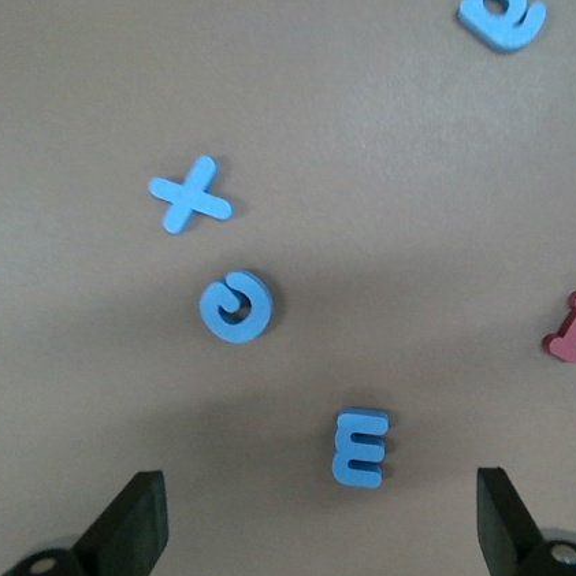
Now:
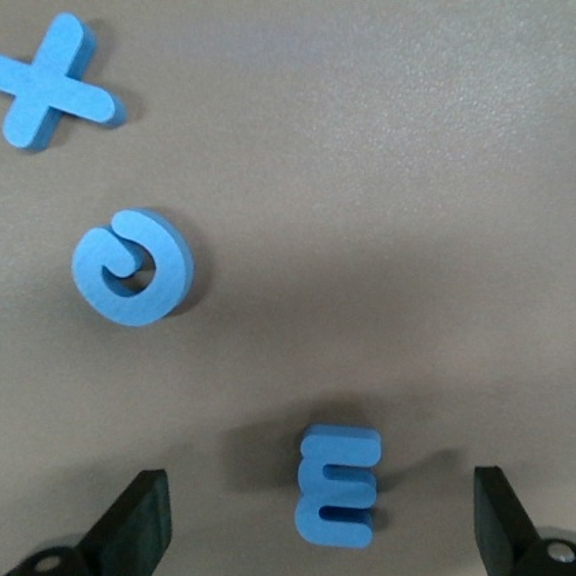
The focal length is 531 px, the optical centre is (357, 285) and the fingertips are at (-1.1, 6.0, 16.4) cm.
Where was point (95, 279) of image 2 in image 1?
[213, 314]
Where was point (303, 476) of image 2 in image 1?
[338, 440]
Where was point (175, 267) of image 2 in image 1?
[263, 307]
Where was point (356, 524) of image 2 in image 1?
[371, 472]
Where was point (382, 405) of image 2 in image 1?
[389, 396]
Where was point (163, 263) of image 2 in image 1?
[256, 304]
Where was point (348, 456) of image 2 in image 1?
[367, 428]
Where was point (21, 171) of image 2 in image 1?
[170, 245]
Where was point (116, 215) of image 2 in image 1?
[228, 275]
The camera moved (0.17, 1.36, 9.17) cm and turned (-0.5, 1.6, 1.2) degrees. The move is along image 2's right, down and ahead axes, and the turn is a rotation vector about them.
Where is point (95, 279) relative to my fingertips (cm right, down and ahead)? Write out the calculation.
Same point in image 1: (213, 314)
Lens distortion: small
With the camera's turn undone = (213, 314) rotated by (0.5, -1.6, -1.2) degrees = (198, 313)
Disparity in x = 198 - 95 = 103 px
Pixels from centre = 198 - 357 = -159 px
Depth = (focal length * move right - pixels from centre * move ahead) / disparity = (531 * 0.17 - (-159) * 9.17) / 103 = (90.27 - (-1458.03)) / 103 = 1548.3 / 103 = 15.0 cm
Right of the camera = (x - centre x) * depth / focal length = (95 - 357) * 15.0 / 531 = -7.4 cm
Down from the camera = (y - centre y) * depth / focal length = (279 - 285) * 15.0 / 531 = -0.2 cm
Offset = (right, down, depth) - fingertips = (-7.4, -0.2, 15.0) - (-1.1, 6.0, 16.4) = (-6.3, -6.2, -1.4) cm
Between the fingers? no
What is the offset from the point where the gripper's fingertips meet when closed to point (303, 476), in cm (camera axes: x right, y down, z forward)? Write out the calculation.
Same point in image 1: (338, 440)
Lens distortion: small
With the camera's turn undone = (338, 440) rotated by (0.5, -1.6, -1.2) degrees = (326, 436)
Disparity in y = 436 - 476 = -40 px
Pixels from centre = 436 - 285 = 151 px
Depth = (focal length * move down - pixels from centre * move ahead) / disparity = (531 * 1.36 - 151 * 9.17) / (-40) = (722.16 - 1384.67) / (-40) = -662.51 / (-40) = 16.6 cm
Right of the camera = (x - centre x) * depth / focal length = (303 - 357) * 16.6 / 531 = -1.7 cm
Down from the camera = (y - centre y) * depth / focal length = (476 - 285) * 16.6 / 531 = 6.0 cm
Offset = (right, down, depth) - fingertips = (-1.7, 6.0, 16.6) - (-1.1, 6.0, 16.4) = (-0.6, 0.0, 0.2) cm
Between the fingers? yes
